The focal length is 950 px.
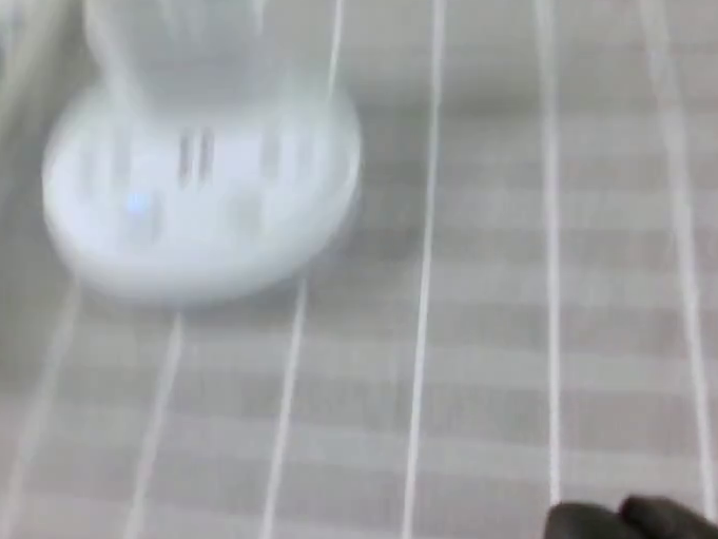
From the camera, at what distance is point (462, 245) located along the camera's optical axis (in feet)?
1.32

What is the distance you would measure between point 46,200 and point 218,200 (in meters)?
0.08

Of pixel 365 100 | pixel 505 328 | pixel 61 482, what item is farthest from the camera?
pixel 365 100

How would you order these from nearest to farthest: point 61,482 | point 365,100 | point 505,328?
point 61,482, point 505,328, point 365,100

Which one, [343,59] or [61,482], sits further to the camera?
[343,59]

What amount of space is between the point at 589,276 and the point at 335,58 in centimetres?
17.0

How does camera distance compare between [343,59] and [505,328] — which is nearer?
[505,328]

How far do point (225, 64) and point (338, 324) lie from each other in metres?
0.11

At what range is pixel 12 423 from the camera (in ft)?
1.20

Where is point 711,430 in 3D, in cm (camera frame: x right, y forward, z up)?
(12.4, 35.3, -5.8)

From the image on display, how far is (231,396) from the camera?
36.8 cm

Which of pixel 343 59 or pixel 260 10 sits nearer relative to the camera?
pixel 260 10

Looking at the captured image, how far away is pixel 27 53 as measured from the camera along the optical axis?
447 millimetres

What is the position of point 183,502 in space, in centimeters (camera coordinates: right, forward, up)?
(-6.4, 34.4, -8.6)

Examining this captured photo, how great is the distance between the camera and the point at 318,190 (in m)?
0.39

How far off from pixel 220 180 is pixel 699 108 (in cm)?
21.2

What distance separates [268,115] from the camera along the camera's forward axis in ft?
1.35

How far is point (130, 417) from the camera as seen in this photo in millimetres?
364

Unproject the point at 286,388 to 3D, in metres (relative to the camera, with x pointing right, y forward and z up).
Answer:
(-0.028, 0.369, -0.046)

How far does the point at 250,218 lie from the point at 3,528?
15.1cm

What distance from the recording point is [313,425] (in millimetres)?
360

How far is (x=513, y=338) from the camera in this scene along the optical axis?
378 millimetres

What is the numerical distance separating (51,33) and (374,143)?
172 mm
